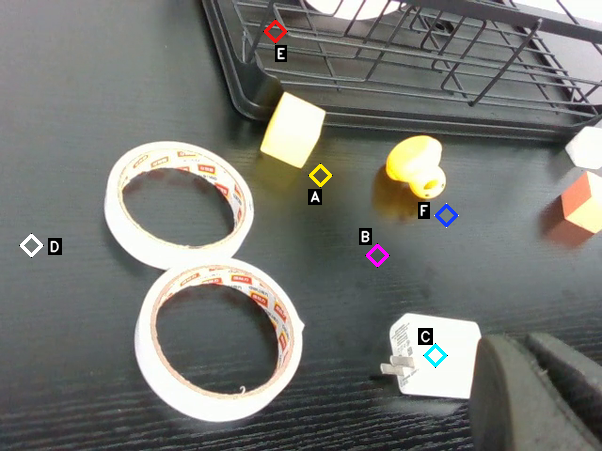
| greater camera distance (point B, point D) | point B |
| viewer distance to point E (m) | 0.551 |
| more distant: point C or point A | point A |
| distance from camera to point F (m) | 0.502 |
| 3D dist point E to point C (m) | 0.350 |
